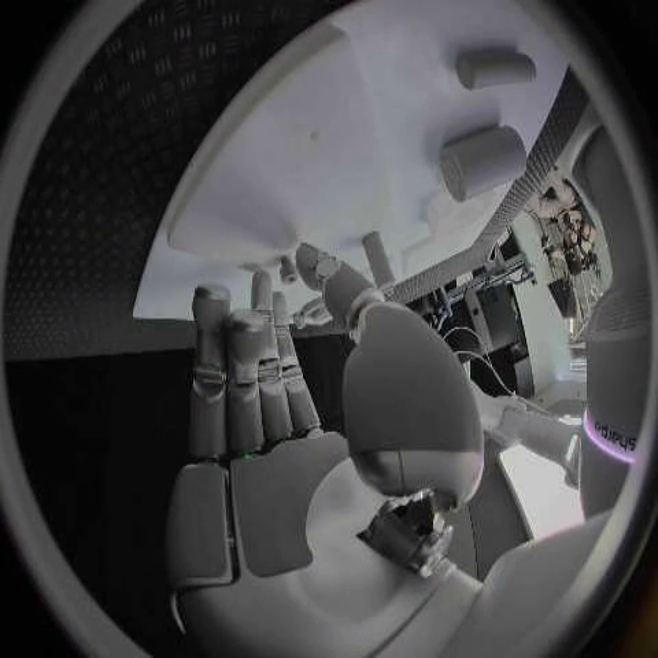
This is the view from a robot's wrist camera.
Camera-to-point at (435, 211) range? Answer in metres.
0.141 m

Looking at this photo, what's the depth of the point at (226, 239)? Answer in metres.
0.087 m

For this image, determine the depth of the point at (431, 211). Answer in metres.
0.144 m

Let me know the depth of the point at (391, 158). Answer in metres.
0.086 m

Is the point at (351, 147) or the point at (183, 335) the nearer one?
the point at (351, 147)

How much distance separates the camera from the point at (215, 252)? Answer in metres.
0.093 m

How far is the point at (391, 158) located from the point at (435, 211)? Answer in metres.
0.086 m

